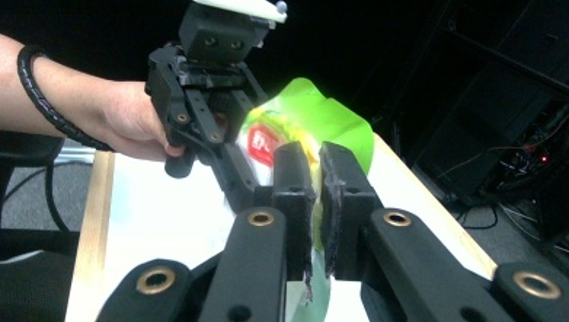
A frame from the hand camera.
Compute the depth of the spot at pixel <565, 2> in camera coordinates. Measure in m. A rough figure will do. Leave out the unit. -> 1.16
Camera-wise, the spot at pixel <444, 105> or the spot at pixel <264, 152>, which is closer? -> spot at pixel <264, 152>
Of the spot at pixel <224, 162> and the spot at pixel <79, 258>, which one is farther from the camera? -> spot at pixel <79, 258>
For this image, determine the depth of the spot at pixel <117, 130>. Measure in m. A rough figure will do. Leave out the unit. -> 0.26
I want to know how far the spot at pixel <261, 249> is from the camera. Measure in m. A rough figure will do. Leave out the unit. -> 0.06
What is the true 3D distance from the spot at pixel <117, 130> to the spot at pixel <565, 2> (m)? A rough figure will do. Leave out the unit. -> 1.58
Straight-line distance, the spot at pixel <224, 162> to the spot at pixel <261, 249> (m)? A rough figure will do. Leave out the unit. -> 0.11
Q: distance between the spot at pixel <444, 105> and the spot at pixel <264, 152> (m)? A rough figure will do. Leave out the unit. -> 1.65
